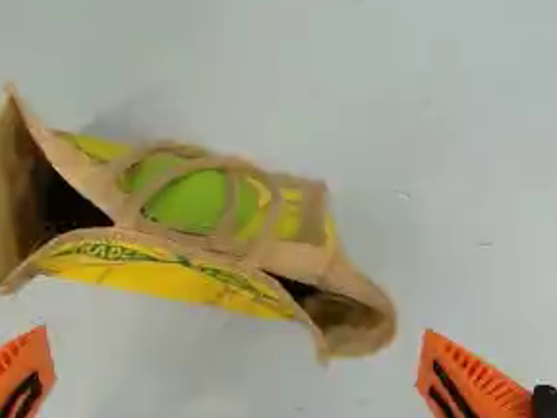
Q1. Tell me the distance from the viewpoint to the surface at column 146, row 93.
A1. Roughly 29.8 inches

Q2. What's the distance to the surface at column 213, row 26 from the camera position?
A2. Roughly 30.1 inches

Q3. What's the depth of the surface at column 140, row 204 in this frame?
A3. Roughly 19.6 inches

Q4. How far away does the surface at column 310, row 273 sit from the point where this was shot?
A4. Roughly 19.9 inches

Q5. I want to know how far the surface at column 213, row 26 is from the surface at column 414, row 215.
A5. Roughly 17.9 inches

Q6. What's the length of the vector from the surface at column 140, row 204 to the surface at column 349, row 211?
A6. Roughly 15.7 inches

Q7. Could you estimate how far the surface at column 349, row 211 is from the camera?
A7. Roughly 31.2 inches

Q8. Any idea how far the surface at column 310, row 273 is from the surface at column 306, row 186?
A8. Roughly 11.1 inches

